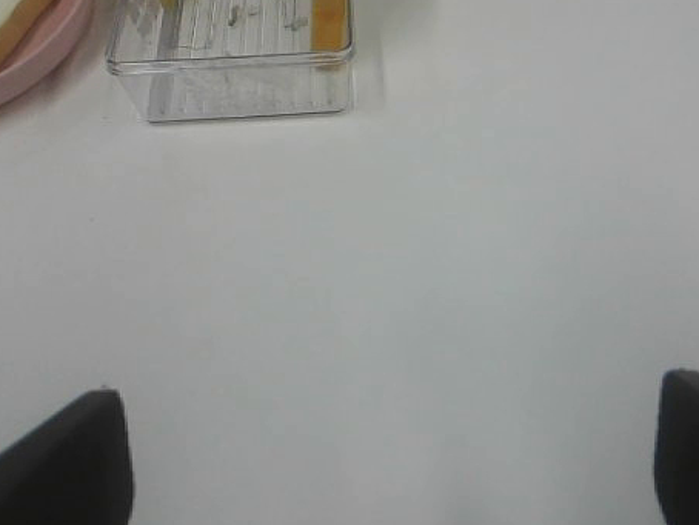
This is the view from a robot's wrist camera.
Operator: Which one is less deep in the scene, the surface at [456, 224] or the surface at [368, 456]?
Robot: surface at [368, 456]
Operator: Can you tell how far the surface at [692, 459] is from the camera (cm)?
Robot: 10.8
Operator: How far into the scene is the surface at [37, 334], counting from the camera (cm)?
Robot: 37.5
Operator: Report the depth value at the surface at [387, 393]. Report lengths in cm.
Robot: 34.6
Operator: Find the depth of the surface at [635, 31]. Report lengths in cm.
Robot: 46.4
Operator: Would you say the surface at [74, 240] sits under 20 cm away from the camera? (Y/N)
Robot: N.
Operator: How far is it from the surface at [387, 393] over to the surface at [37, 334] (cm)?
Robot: 16.8
